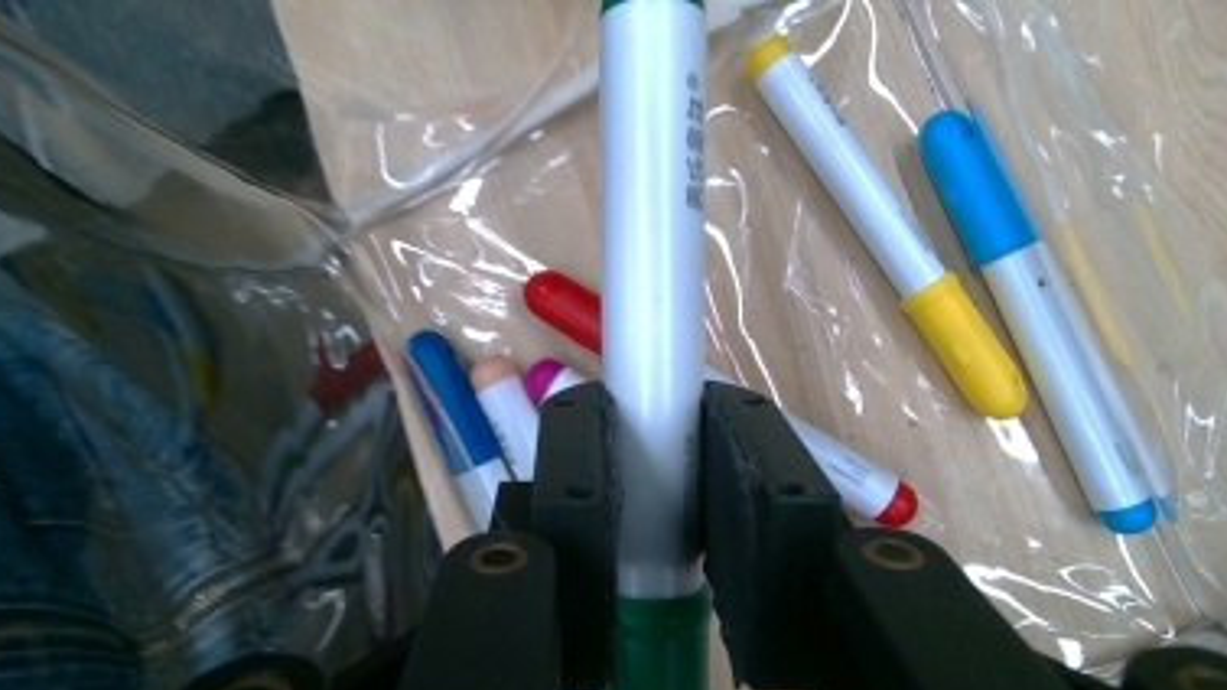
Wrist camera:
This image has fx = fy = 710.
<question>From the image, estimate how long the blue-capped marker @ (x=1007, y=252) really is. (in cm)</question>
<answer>~13.4 centimeters</answer>
